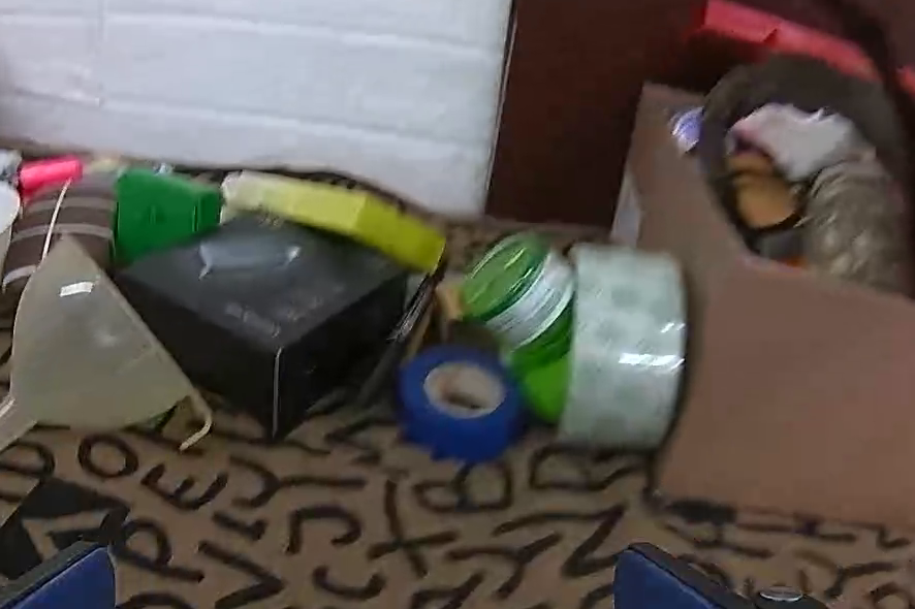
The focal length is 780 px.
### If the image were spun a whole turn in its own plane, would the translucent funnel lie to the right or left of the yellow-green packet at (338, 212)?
left

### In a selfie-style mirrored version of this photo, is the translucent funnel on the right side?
yes

